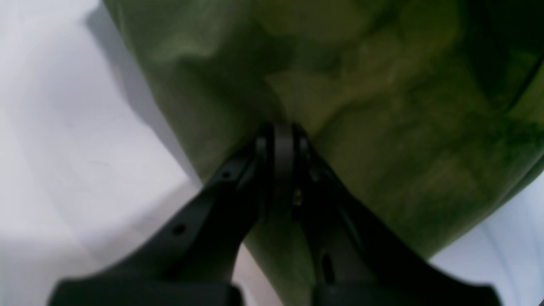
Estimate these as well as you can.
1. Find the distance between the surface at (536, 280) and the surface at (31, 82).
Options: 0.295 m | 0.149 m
0.295 m
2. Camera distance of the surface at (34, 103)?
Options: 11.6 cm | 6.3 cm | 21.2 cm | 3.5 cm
11.6 cm
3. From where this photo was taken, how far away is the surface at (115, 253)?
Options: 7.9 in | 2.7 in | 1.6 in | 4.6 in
4.6 in
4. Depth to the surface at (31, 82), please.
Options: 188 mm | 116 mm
116 mm
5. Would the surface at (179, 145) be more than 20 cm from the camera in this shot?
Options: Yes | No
No
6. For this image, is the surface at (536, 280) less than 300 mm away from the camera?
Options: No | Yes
Yes
